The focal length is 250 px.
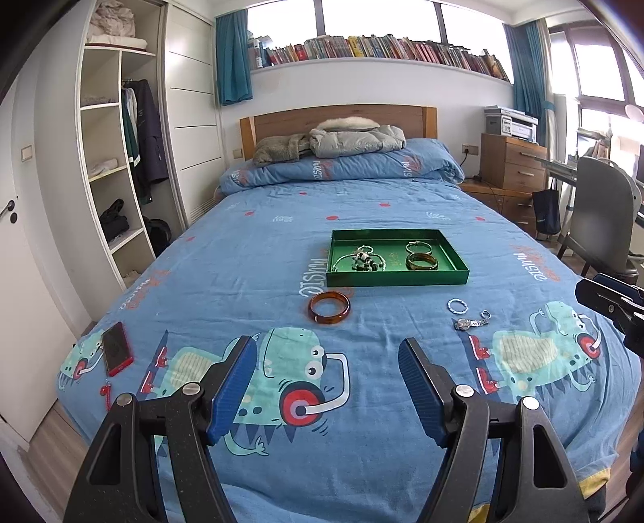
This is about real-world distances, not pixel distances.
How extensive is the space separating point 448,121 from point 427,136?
279mm

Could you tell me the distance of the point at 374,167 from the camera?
1375 mm

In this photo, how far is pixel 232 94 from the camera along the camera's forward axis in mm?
1481

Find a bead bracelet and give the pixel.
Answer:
(363, 261)

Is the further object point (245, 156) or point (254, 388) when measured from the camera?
point (245, 156)

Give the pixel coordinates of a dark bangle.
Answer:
(421,261)

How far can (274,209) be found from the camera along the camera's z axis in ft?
3.307

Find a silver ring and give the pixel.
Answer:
(457,305)

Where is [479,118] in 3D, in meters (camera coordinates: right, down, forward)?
(1.308, -1.340, 1.521)

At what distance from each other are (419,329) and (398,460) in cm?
21.8

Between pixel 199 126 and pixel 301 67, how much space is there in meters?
0.922

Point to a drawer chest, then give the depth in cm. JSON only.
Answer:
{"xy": [513, 164], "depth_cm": 135.5}

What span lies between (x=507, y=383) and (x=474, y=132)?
7.091ft

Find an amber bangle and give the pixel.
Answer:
(329, 307)

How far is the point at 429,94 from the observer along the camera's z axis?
148.7cm

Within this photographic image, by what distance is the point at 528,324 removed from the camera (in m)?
0.345

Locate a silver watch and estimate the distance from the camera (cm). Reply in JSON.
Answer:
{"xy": [468, 323], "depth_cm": 37.4}

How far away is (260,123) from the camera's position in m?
1.676

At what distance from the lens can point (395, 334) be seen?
1.255ft

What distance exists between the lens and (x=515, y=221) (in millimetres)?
1576

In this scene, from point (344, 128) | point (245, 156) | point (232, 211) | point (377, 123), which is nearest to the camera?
point (232, 211)

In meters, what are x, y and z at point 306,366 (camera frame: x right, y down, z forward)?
(-0.032, 0.138, 0.352)

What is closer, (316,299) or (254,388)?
(254,388)
